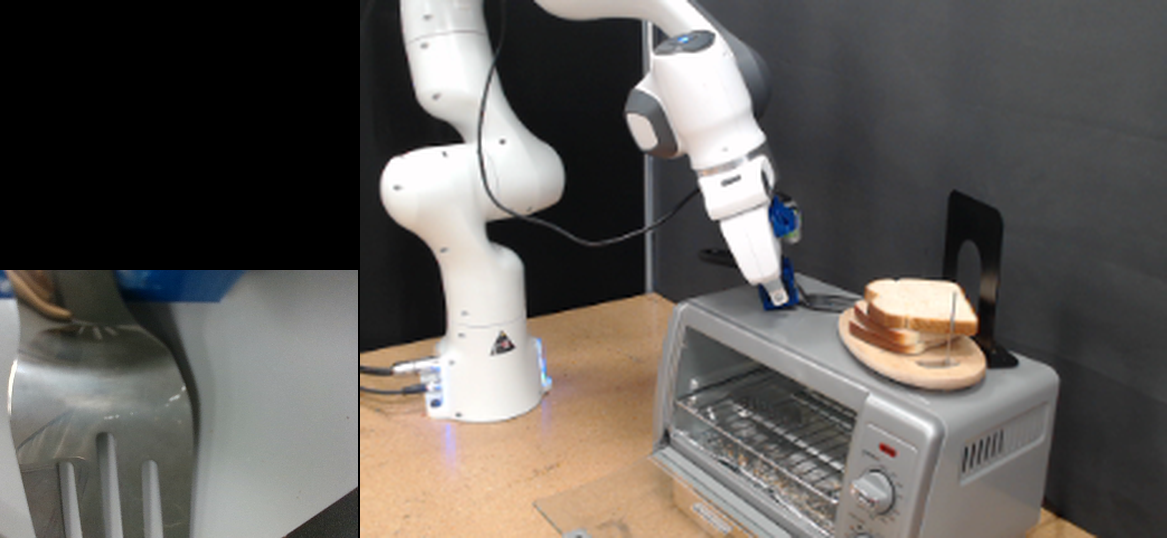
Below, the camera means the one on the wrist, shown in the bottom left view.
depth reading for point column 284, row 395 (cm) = 8.6
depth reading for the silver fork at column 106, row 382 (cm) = 7.3
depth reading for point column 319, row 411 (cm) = 8.9
